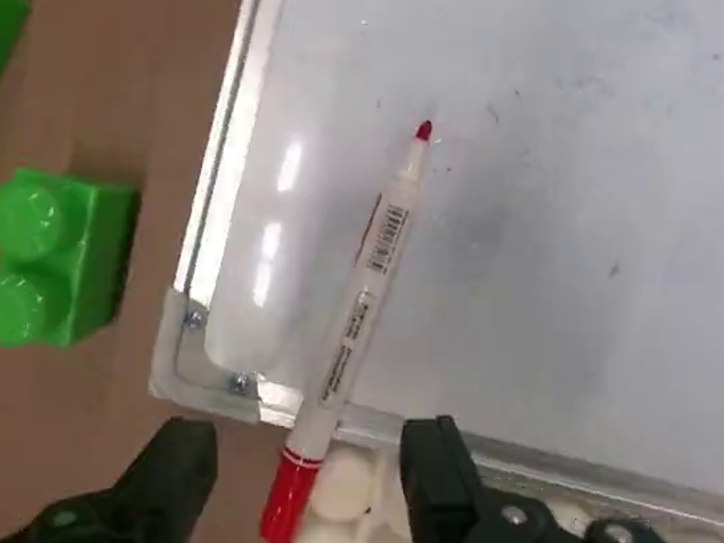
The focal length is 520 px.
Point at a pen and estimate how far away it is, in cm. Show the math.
Location: (354, 333)
Endpoints: (333, 327), (370, 341)
Size in the image = √((370 - 333)² + (341 - 327)²) = 40 px
True size ≈ 1.5 cm
Depth = focal length × true size / size in the image = 520 × 1.5 / 40 = 19.5 cm
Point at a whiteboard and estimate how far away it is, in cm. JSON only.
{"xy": [554, 210], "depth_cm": 19.8}
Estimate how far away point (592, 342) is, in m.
0.204
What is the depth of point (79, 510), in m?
0.092
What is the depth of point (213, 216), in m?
0.195
